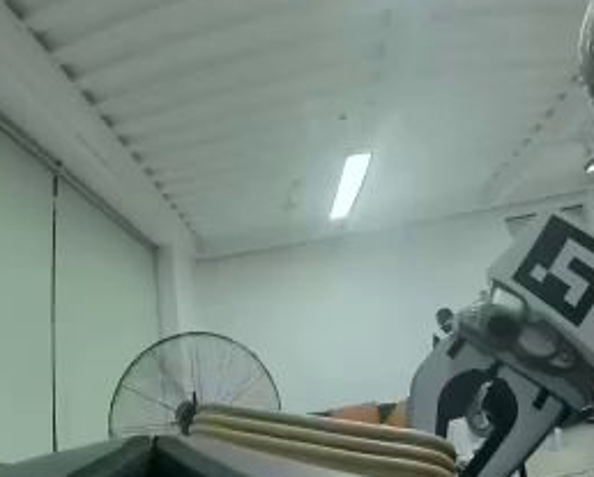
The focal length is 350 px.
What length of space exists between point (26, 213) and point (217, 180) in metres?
1.77

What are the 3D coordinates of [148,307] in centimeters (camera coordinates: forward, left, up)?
(281.7, 127.1, -61.3)

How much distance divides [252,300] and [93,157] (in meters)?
2.47

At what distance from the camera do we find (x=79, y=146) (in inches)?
69.12

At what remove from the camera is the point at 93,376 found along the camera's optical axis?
5.688ft

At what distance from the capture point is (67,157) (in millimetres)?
1801

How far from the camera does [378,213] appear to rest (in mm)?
4205

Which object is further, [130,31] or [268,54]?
[268,54]

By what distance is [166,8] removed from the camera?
147.7 cm

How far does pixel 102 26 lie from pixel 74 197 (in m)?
1.10

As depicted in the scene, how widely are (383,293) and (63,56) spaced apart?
3.74m

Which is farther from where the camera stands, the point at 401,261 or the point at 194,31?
the point at 401,261

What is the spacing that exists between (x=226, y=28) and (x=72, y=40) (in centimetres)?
81.2

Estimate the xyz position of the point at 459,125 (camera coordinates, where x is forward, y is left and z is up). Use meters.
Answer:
(3.016, -1.393, 0.929)

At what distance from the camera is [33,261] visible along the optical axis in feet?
4.62

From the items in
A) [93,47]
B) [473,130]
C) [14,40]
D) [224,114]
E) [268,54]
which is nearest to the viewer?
[14,40]

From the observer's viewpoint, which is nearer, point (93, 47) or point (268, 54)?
point (93, 47)

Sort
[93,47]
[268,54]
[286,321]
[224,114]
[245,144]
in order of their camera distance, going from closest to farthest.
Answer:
[93,47]
[268,54]
[224,114]
[245,144]
[286,321]

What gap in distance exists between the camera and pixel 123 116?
2024 millimetres

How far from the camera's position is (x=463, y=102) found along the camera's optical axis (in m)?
2.75

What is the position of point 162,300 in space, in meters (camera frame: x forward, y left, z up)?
(3.069, 1.237, -0.590)

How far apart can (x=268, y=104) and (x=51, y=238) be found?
5.389ft

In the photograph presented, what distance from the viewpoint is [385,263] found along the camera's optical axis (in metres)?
4.22
